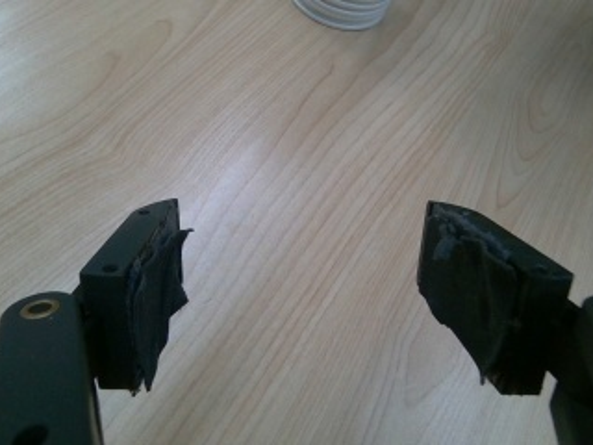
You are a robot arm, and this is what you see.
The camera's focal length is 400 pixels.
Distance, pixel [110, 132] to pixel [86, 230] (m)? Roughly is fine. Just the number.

0.05

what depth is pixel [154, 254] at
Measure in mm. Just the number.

80

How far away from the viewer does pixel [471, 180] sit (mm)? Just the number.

243

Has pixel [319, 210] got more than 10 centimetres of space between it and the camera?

Yes

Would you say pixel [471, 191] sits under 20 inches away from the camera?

Yes

